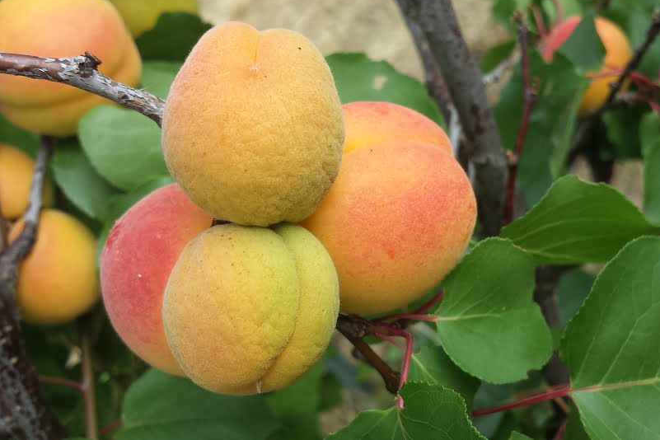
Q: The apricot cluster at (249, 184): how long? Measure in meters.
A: The actual length of the apricot cluster at (249, 184) is close to 0.081 m.
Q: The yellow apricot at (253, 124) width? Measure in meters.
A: For the yellow apricot at (253, 124), the width is 0.045 m.
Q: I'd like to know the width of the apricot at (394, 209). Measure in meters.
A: The apricot at (394, 209) measures 0.051 m across.
